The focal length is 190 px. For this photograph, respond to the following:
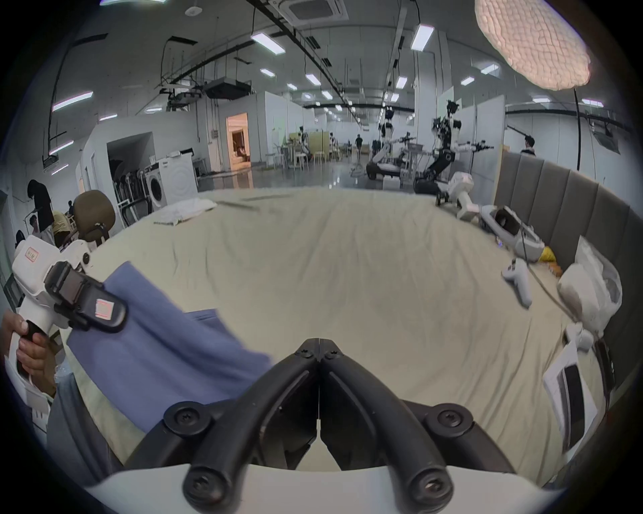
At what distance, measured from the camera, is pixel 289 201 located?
2.377 feet

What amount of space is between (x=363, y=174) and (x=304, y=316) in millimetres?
4402

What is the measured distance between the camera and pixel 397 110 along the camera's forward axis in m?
4.93

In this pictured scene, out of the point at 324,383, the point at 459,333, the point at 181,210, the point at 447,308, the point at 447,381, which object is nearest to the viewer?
the point at 324,383

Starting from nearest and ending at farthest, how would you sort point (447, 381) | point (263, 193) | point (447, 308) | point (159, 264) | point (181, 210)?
point (447, 381), point (447, 308), point (159, 264), point (181, 210), point (263, 193)

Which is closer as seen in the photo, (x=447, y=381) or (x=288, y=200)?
(x=447, y=381)

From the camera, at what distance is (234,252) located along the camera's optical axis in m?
0.41

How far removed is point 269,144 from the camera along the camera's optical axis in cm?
576.8

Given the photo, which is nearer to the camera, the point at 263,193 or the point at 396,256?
the point at 396,256

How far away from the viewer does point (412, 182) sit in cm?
331.6

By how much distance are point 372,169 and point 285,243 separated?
12.119ft

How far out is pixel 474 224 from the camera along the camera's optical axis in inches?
22.44

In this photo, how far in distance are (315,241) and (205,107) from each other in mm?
7939

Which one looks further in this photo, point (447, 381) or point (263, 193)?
point (263, 193)

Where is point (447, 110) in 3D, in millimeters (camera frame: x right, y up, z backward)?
(1665, 1951, -1642)

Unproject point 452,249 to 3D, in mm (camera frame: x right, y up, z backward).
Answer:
(335, 21, -416)

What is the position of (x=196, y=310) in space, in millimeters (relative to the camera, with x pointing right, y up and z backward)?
(-205, -86, -260)

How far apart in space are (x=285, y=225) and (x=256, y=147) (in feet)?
23.02

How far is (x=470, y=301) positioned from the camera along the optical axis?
268 mm

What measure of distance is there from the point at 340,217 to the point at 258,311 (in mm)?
397

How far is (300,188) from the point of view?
3.018ft

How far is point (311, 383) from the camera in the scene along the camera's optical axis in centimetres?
7.4

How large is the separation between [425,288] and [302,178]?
4032mm
